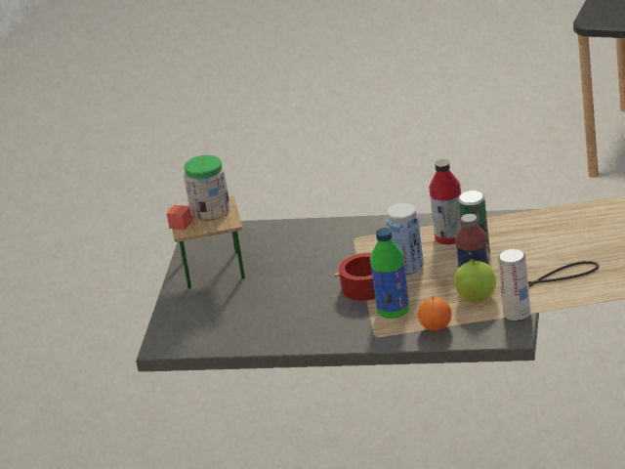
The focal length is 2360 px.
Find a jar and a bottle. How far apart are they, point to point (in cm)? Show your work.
Jar: pixel (206, 188), depth ~ 470.0 cm
Bottle: pixel (389, 277), depth ~ 453.1 cm
Difference in the image plane ~ 39.8 cm
Depth difference = 470.0 - 453.1 = 16.9 cm
Straight-line distance = sqrt(difference in the image plane**2 + depth difference**2) = sqrt(39.8**2 + 16.9**2) = 43.2 cm
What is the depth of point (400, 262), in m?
4.531
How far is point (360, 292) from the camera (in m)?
4.639
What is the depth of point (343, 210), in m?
6.475
